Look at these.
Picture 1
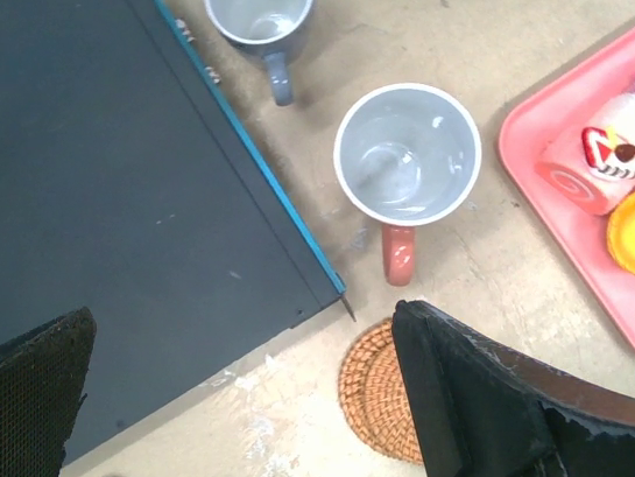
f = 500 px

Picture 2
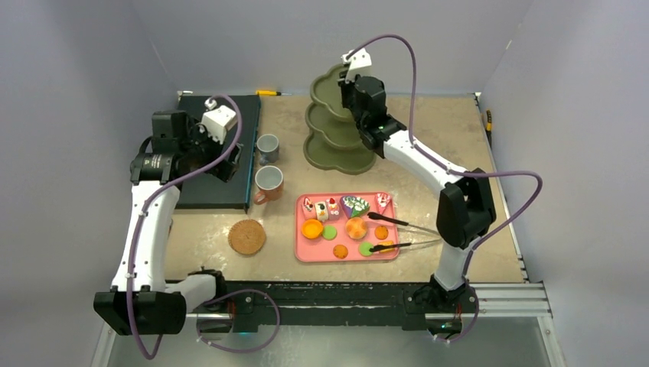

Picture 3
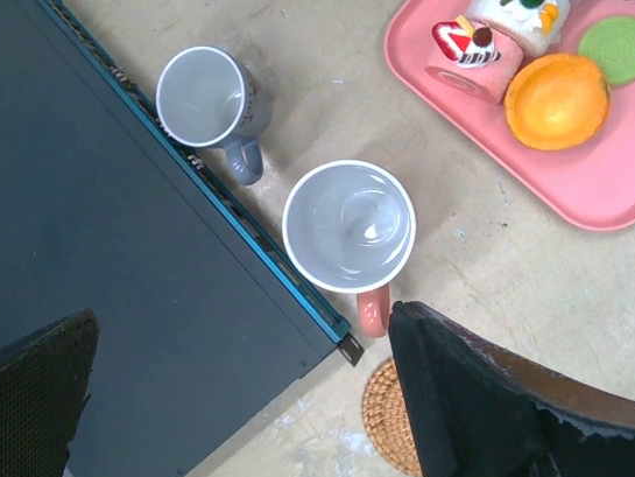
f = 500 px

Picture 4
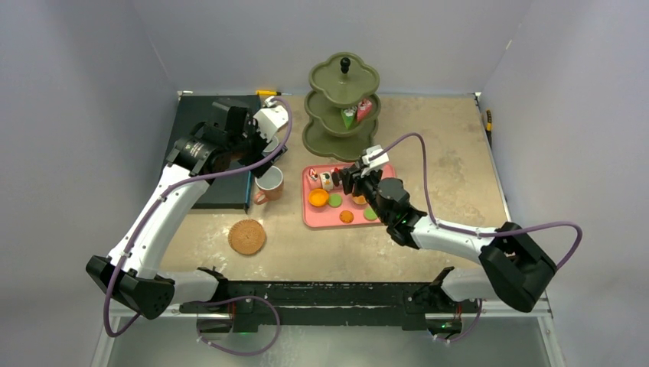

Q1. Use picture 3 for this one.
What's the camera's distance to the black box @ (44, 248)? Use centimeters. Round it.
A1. 44

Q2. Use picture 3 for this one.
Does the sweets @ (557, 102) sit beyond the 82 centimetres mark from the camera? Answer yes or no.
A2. No

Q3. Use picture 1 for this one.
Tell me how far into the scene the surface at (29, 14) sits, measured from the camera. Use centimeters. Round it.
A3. 35

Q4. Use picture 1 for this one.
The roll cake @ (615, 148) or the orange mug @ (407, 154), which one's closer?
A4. roll cake

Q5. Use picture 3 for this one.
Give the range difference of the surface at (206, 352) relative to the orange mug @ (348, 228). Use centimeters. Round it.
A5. 6

